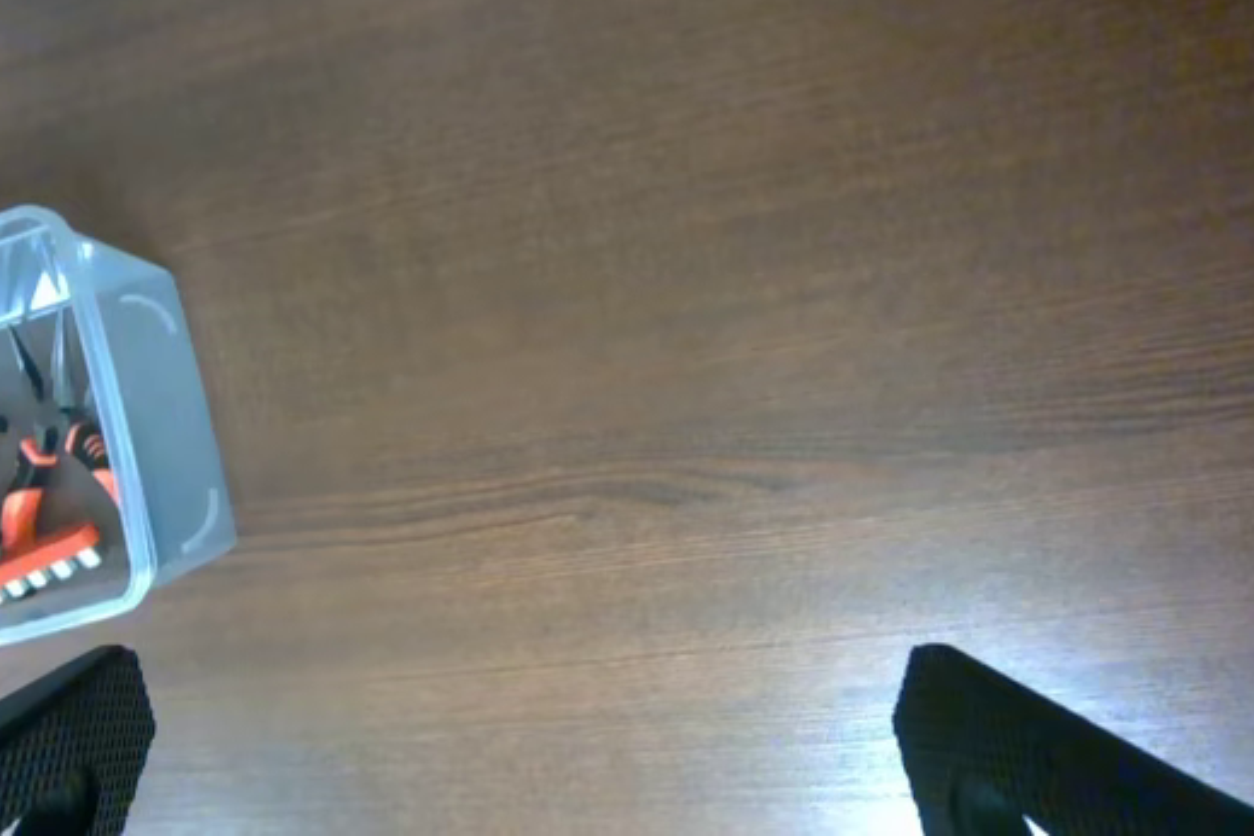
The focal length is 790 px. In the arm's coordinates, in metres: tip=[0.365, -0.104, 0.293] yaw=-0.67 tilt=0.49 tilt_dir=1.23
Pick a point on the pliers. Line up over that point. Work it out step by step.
Pliers: pixel (25, 513)
Going straight down, the gripper lands at: (616, 487)
Error right in the picture ≈ -0.330 m
Error up in the picture ≈ -0.022 m
Picture right, in the arm's axes = (cos(yaw), sin(yaw)) = (cos(-0.67), sin(-0.67)) = (0.784, -0.621)
Picture up, in the arm's axes = (-sin(yaw), cos(yaw)) = (0.621, 0.784)
Move = error right × picture right + error up × picture up = -0.330 × (0.784, -0.621) + (-0.022) × (0.621, 0.784) = (-0.272, 0.188) m
New position = tip + move = (0.365, -0.104) + (-0.272, 0.188) = (0.093, 0.084) m
Distance to move = √((-0.272)² + 0.188²) = 0.331 m
Lined up already (within 0.02 m)? 0.331 ≥ 0.02, so no
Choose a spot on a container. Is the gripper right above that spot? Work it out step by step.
Container: pixel (170, 438)
Going straight down, the gripper lands at: (616, 487)
Error right in the picture ≈ -0.212 m
Error up in the picture ≈ 0.023 m
Picture right, in the arm's axes = (cos(yaw), sin(yaw)) = (cos(-0.67), sin(-0.67)) = (0.784, -0.621)
Picture up, in the arm's axes = (-sin(yaw), cos(yaw)) = (0.621, 0.784)
Move = error right × picture right + error up × picture up = -0.212 × (0.784, -0.621) + 0.023 × (0.621, 0.784) = (-0.152, 0.150) m
New position = tip + move = (0.365, -0.104) + (-0.152, 0.150) = (0.213, 0.046) m
Distance to move = √((-0.152)² + 0.150²) = 0.214 m
Lined up (within 0.02 m)? 0.214 ≥ 0.02, so no
